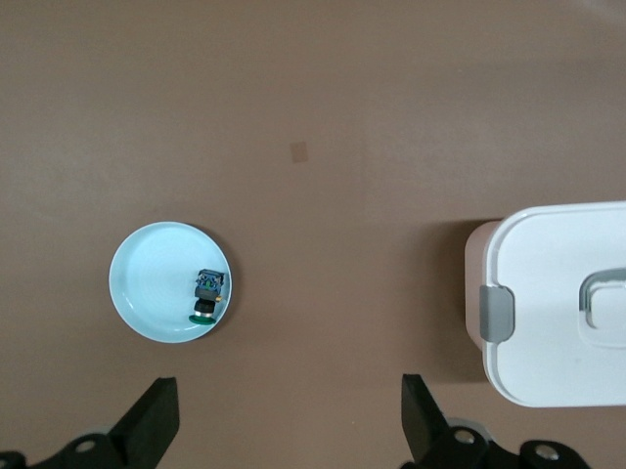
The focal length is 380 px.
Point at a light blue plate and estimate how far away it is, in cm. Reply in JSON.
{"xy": [157, 263], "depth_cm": 58.2}
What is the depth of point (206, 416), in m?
0.607
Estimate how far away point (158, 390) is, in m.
0.136
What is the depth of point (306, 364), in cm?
59.8
